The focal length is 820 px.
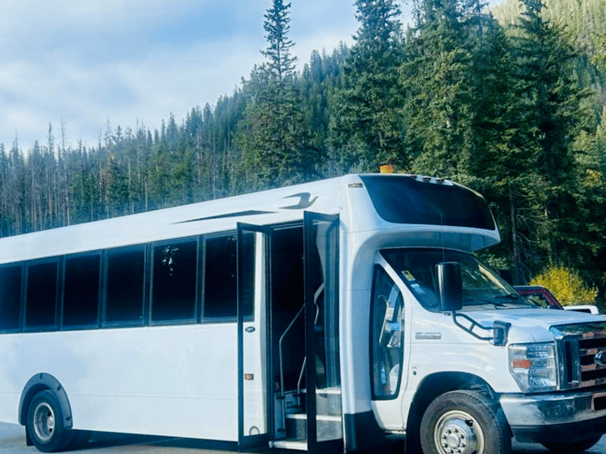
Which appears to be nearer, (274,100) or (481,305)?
(481,305)

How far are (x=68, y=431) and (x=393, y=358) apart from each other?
18.7 ft

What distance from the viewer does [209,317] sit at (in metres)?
9.95

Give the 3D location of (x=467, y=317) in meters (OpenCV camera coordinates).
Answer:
(1.57, 0.87, 7.88)

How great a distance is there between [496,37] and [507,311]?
172 ft

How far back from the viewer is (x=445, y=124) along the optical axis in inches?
2020

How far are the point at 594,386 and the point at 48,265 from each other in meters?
8.15

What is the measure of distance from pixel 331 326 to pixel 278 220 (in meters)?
1.40

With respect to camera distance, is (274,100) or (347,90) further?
(274,100)

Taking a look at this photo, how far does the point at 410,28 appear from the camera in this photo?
63921mm

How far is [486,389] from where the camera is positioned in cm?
775

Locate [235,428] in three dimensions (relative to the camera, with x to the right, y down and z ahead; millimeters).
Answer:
(-780, 2335, 9483)

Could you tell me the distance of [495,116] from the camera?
54381mm

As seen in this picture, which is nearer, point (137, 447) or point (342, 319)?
point (342, 319)

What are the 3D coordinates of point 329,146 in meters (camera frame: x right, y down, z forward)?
(1.97, -5.95, 60.81)

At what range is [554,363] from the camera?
7435 millimetres

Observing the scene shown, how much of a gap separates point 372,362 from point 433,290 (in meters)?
0.99

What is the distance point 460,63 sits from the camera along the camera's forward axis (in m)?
51.3

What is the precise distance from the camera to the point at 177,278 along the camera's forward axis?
1044 cm

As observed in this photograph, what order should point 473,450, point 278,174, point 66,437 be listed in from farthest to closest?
point 278,174, point 66,437, point 473,450

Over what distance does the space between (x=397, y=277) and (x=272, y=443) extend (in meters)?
2.32

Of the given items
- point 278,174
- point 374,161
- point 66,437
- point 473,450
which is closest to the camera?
point 473,450

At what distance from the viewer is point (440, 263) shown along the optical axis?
7.95 m
